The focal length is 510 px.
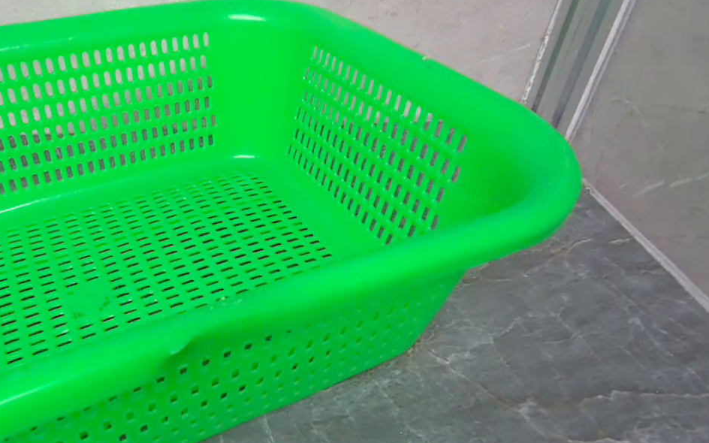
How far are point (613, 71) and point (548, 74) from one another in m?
0.047

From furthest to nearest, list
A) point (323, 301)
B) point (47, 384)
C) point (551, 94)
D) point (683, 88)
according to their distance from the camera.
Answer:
point (551, 94) → point (683, 88) → point (323, 301) → point (47, 384)

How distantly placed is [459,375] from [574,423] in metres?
0.047

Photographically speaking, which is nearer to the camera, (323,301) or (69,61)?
(323,301)

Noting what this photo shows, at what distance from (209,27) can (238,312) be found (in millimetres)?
223

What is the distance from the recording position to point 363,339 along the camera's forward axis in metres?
0.196

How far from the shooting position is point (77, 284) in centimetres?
23.7

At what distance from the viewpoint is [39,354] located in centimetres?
20.0

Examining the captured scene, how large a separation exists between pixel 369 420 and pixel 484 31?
0.356 meters

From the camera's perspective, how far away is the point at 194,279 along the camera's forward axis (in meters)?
0.254

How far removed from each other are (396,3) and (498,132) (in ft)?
0.823

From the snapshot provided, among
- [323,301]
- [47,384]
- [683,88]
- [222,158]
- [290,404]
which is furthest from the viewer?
[683,88]

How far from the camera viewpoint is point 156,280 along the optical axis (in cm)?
24.8

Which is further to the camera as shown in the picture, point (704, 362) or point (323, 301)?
point (704, 362)

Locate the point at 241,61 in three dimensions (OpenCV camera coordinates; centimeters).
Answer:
(-7.2, -9.1, 31.9)

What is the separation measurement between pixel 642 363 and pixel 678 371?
1.4 cm

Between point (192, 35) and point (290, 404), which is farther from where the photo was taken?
point (192, 35)

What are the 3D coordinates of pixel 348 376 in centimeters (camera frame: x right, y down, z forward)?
(-0.3, 6.3, 21.8)

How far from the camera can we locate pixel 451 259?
16.7 centimetres

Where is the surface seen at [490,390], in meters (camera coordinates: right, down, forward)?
(0.058, 0.071, 0.238)

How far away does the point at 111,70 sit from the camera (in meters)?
0.274

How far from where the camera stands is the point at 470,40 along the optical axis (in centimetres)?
47.7

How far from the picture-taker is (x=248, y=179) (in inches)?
12.90
